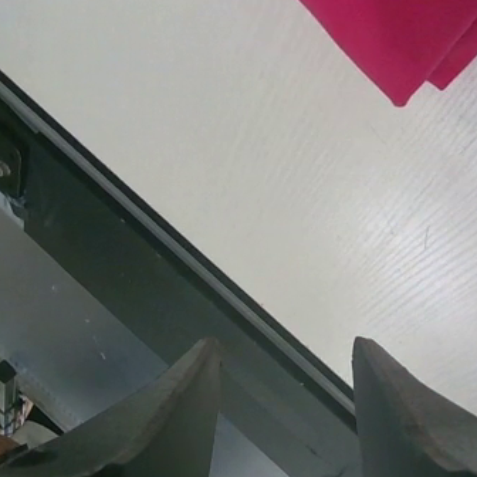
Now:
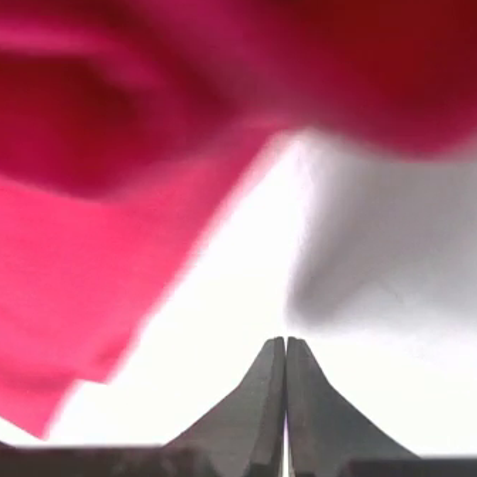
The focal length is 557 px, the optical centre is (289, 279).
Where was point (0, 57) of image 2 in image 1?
out of view
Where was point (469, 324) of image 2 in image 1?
out of view
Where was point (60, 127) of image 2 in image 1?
out of view
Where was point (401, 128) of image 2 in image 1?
out of view
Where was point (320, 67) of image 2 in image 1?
out of view
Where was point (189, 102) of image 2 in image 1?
out of view
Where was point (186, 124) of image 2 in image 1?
out of view
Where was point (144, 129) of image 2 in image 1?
out of view
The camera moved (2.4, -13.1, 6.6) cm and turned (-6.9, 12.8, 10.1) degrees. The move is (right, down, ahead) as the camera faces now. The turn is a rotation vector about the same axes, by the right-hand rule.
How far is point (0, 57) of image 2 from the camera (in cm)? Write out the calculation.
In image 1: out of view, so can't triangulate
Estimated depth: about 12.1 cm
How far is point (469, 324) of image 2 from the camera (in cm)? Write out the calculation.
In image 1: out of view, so can't triangulate
Estimated depth: about 14.5 cm
